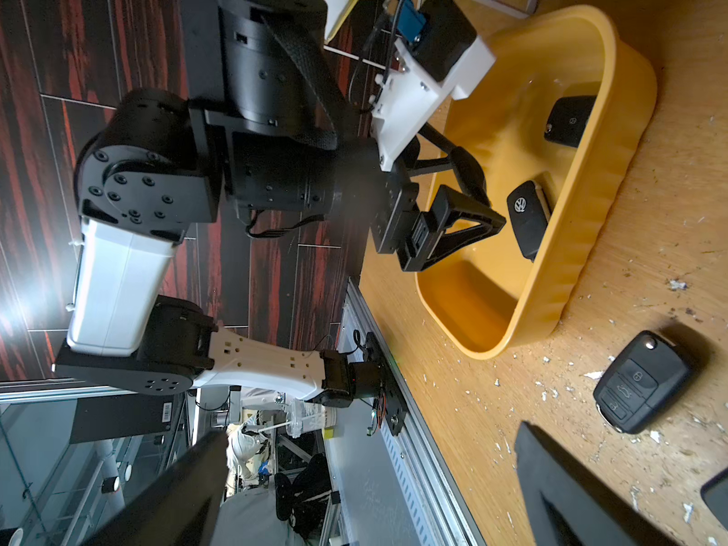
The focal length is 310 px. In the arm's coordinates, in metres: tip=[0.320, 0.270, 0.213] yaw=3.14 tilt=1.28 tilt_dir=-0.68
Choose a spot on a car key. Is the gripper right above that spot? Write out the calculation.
Car key: pixel (649, 372)
Spot straight below the gripper: (722, 397)
Gap right in the picture ≈ -0.024 m
Gap up in the picture ≈ 0.011 m
Picture right, in the arm's axes = (cos(yaw), sin(yaw)) = (cos(3.14), sin(3.14)) = (-1.000, 0.002)
Picture up, in the arm's axes = (-sin(yaw), cos(yaw)) = (-0.002, -1.000)
Move = gap right × picture right + gap up × picture up = -0.024 × (-1.000, 0.002) + 0.011 × (-0.002, -1.000) = (0.024, -0.011) m
New position = tip + move = (0.320, 0.270) + (0.024, -0.011) = (0.344, 0.259) m
Length of the move = √(0.024² + (-0.011)²) = 0.026 m
Lined up (within 0.02 m)? 0.026 ≥ 0.02, so no
